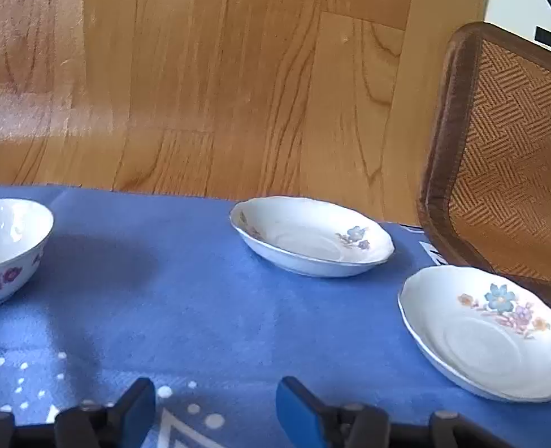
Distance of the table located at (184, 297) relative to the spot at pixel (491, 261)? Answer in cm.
26.3 cm
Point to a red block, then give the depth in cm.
I can't answer that: there isn't a red block in the photo.
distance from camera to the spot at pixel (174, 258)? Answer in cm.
26.2 cm
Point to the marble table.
I don't see the marble table anywhere in the frame.
